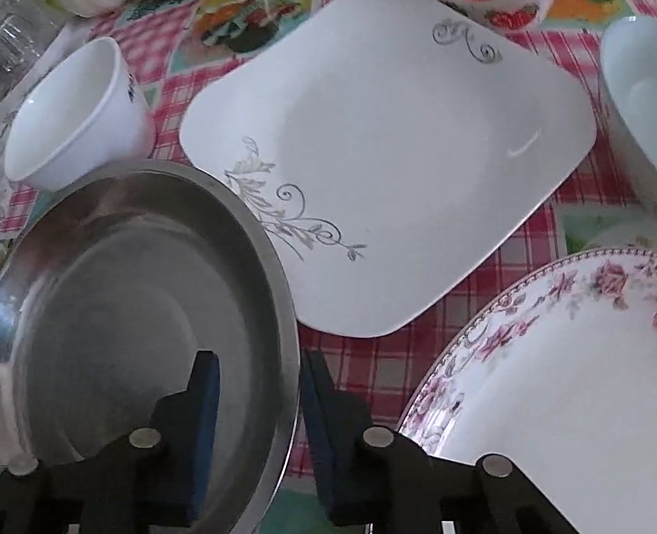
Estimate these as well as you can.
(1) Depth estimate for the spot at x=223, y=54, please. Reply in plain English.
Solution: That's 0.257 m.
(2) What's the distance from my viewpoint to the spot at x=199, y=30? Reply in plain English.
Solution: 0.280 m.
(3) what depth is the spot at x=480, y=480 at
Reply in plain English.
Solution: It's roughly 0.071 m from the lens.
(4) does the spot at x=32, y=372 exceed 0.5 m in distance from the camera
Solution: no
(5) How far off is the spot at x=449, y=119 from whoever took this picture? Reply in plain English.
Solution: I'd say 0.183 m.
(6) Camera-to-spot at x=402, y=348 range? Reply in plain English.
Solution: Close to 0.164 m.
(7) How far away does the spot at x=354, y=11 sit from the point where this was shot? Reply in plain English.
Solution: I'd estimate 0.204 m.
